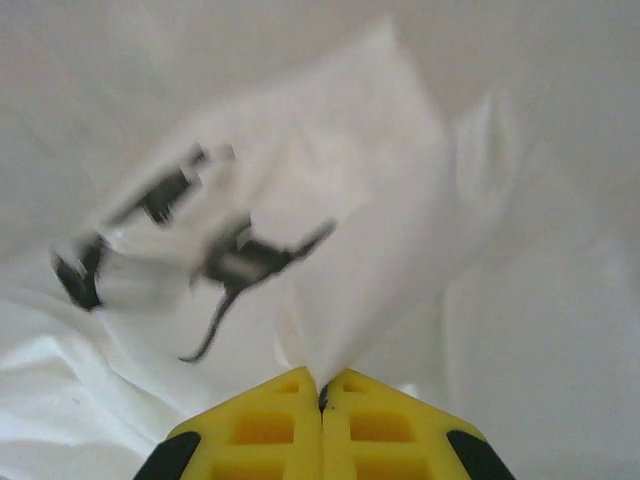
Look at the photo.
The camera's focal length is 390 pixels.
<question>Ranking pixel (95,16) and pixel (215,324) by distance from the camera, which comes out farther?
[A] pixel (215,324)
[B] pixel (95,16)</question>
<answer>[B] pixel (95,16)</answer>
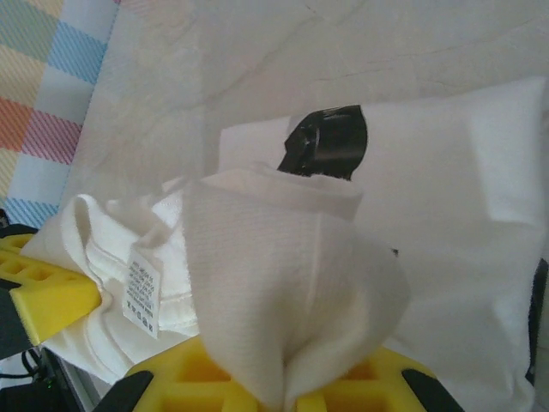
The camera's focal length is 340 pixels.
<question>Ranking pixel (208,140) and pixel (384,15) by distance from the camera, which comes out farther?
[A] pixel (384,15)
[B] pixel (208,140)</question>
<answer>[B] pixel (208,140)</answer>
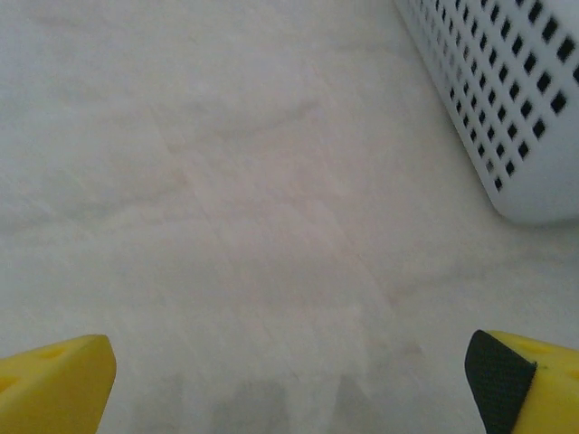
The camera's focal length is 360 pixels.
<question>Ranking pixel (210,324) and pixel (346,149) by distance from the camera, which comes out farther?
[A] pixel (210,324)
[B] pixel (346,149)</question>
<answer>[B] pixel (346,149)</answer>
